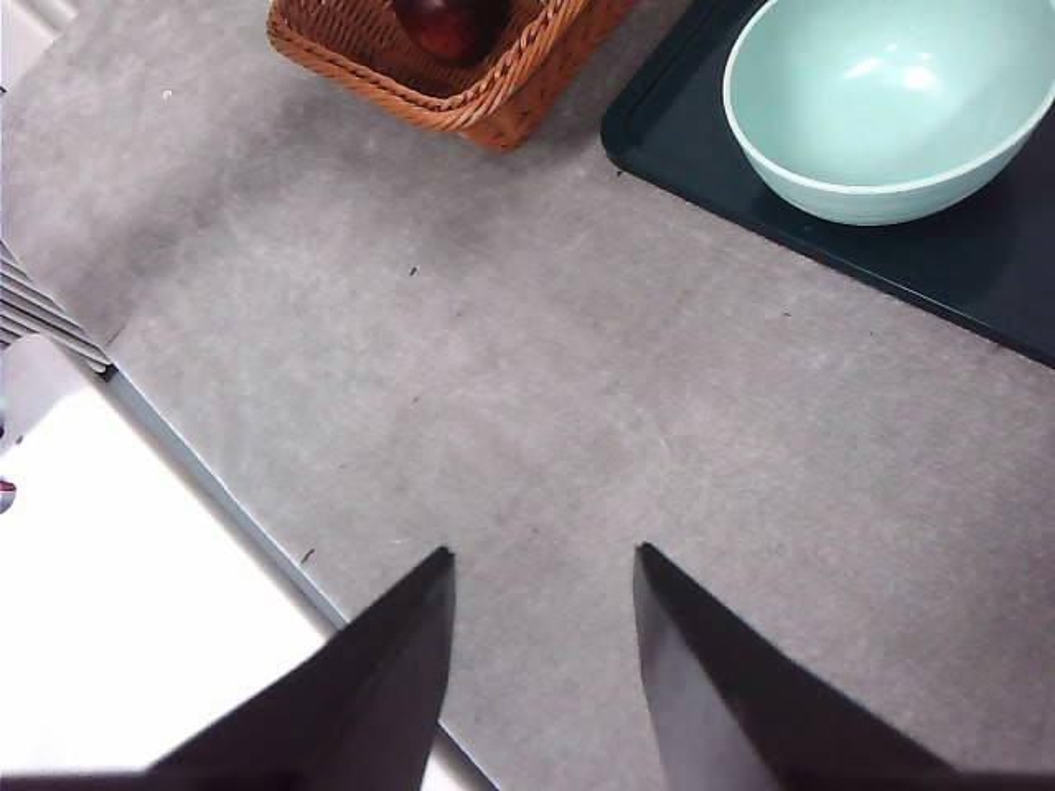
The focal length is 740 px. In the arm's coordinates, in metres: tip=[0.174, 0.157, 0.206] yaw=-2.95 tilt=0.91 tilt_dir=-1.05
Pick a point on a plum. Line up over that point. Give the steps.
Plum: at (449, 25)
Going straight down, the gripper lands at: (729, 683)
Error right in the image ≈ -0.106 m
Error up in the image ≈ 0.334 m
Image right, in the arm's axes = (cos(yaw), sin(yaw)) = (cos(-2.95), sin(-2.95)) = (-0.982, -0.190)
Image up, in the arm's axes = (-sin(yaw), cos(yaw)) = (0.190, -0.982)
Move = error right × image right + error up × image up = -0.106 × (-0.982, -0.190) + 0.334 × (0.190, -0.982) = (0.168, -0.308) m
Goal = tip + move = (0.174, 0.157) + (0.168, -0.308) = (0.342, -0.151) m
Length of the move = √(0.168² + (-0.308)²) = 0.351 m
Lined up to begin with (within 0.02 m)? 0.351 ≥ 0.02, so no
